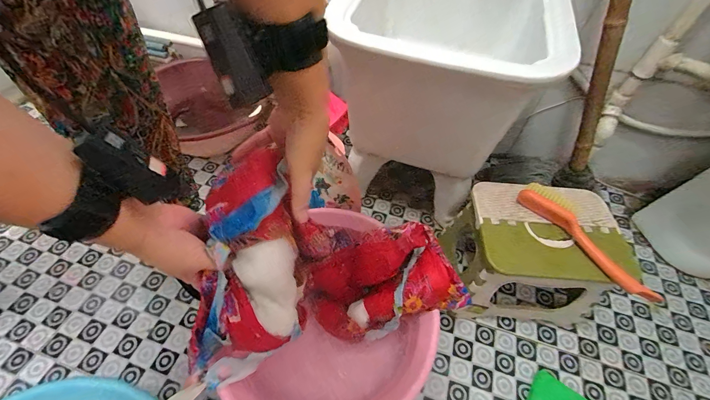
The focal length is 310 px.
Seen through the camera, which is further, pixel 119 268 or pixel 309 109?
pixel 119 268

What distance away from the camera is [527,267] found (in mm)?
460

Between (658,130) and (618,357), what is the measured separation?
50.5cm

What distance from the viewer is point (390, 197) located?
0.776 metres

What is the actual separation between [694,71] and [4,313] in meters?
1.348

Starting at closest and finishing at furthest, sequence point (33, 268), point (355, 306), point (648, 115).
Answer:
point (355, 306), point (33, 268), point (648, 115)

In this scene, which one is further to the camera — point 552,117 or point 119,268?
point 552,117

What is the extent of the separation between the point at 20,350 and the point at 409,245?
682 millimetres

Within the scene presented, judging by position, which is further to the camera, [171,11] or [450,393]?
[171,11]

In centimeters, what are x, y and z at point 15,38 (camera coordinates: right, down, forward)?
(-32.7, -15.5, 30.3)

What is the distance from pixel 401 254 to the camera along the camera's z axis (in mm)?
470

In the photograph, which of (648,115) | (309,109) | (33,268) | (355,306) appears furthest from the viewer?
(648,115)

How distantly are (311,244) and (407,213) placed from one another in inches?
16.97

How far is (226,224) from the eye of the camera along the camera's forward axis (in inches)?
12.66

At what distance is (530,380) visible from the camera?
0.554 metres

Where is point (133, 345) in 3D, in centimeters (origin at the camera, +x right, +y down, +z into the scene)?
(-38.5, 25.3, 54.8)

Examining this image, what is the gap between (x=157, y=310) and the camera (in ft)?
1.924

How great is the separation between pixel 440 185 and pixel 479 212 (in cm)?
14.6

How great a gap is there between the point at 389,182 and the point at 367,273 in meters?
0.344

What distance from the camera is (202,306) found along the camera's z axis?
35.1 centimetres

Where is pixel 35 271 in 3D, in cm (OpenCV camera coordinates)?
(-62.4, 13.9, 61.6)

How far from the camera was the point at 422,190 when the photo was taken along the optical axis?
763 mm

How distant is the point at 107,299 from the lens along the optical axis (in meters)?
0.597
